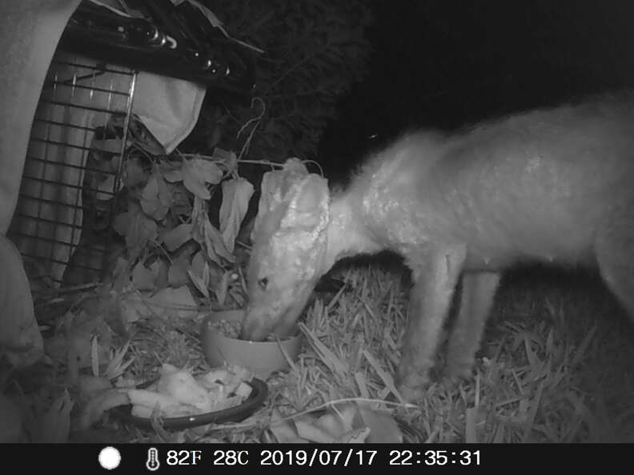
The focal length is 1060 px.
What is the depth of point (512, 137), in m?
1.228
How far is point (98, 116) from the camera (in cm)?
150.6
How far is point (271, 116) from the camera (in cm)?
155.5
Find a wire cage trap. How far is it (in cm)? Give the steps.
Pixel: (73, 170)
Edges: (51, 285), (92, 60)
Span in pixels = sqrt((92 - 51)^2 + (285 - 60)^2) = 229 px
True span ≈ 32.5 cm
Depth = focal length * true span / span in pixels = 1060 * 32.5 / 229 = 150.4 cm
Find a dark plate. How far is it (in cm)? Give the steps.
Pixel: (199, 418)
Edges: (118, 418), (263, 401)
Span in pixels = sqrt((263 - 118)^2 + (418 - 401)^2) = 146 px
True span ≈ 15.8 cm
Depth = focal length * true span / span in pixels = 1060 * 15.8 / 146 = 114.7 cm
